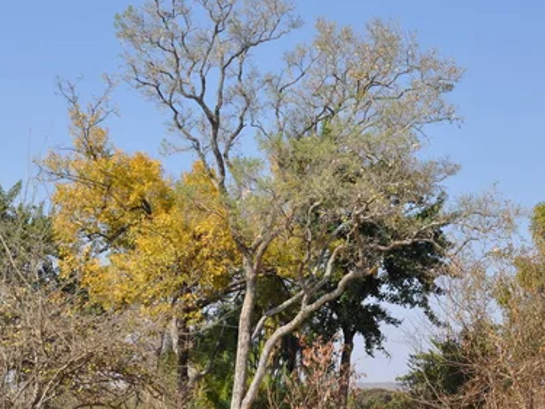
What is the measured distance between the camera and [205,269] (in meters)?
22.2

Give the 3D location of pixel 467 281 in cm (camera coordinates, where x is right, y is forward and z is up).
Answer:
(304, 1373, -120)

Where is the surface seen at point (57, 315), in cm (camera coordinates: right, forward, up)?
(-193, 774, -99)

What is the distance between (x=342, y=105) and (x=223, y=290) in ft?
19.1

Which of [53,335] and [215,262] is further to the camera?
[215,262]

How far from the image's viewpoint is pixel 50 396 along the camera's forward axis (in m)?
6.66

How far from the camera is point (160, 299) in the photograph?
70.6 feet

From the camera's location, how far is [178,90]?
919 inches

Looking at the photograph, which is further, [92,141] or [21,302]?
[92,141]

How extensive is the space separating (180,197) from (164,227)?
1.18 m

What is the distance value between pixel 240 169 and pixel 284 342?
5.23 metres

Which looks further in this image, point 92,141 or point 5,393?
point 92,141

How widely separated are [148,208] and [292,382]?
54.6 feet

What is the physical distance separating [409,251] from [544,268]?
6.16m

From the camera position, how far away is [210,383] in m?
23.6

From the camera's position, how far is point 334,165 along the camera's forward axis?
2065 centimetres

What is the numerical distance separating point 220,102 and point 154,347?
1466 centimetres

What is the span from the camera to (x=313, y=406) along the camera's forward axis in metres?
7.41

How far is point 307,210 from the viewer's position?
21200 millimetres

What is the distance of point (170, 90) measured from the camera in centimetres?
2337

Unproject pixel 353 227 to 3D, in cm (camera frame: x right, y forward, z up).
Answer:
(190, 2045, -54)
